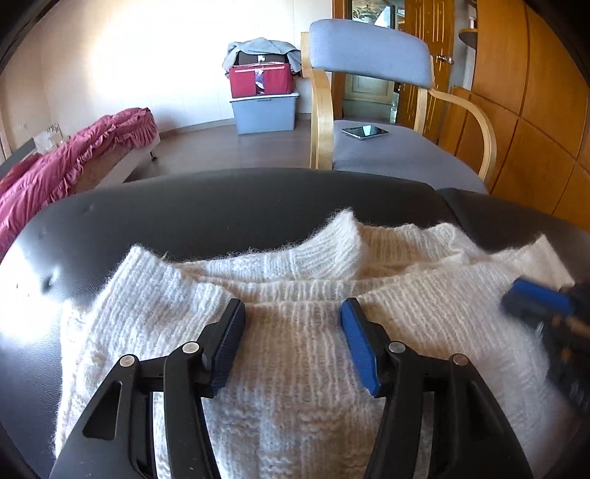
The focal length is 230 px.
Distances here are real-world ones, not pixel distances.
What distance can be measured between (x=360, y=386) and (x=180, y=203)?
0.242 meters

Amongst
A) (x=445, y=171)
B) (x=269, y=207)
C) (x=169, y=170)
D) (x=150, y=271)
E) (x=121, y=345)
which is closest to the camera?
(x=121, y=345)

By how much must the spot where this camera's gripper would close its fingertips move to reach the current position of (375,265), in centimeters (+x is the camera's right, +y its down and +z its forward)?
(5.3, -2.2, 0.6)

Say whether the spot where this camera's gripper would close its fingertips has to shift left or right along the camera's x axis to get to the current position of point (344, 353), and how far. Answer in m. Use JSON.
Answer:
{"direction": "right", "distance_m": 0.024}

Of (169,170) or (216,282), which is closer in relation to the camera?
(216,282)

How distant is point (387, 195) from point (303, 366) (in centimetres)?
21.0

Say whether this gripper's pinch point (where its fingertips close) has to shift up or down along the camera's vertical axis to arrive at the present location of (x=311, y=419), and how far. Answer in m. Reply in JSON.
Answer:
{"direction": "down", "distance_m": 0.036}

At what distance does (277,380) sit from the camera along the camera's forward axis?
0.083m

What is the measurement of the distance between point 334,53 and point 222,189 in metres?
0.678

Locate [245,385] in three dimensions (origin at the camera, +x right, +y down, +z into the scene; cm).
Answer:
(-1.9, 5.9, 8.1)

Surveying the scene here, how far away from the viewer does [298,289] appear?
0.122m

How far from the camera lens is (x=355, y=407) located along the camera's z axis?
2.94 inches

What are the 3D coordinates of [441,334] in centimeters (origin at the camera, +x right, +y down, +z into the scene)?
(7.6, 4.5, 8.9)

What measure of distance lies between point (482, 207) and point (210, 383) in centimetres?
35.3

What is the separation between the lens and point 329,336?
3.89 inches

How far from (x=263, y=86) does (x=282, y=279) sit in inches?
74.41

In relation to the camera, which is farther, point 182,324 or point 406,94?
point 406,94

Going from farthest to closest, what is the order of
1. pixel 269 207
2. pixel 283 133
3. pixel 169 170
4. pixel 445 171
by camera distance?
pixel 283 133
pixel 169 170
pixel 445 171
pixel 269 207

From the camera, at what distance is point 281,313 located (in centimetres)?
11.0

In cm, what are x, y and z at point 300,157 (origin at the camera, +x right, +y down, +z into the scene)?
(6.4, -60.3, 147.0)

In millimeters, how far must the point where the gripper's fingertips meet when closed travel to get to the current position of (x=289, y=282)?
15

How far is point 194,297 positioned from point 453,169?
2.112 feet

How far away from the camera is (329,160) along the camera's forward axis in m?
0.447

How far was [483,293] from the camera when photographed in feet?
0.335

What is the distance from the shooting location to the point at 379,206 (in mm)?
223

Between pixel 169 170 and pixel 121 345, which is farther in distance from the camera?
pixel 169 170

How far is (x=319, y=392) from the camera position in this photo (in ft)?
0.261
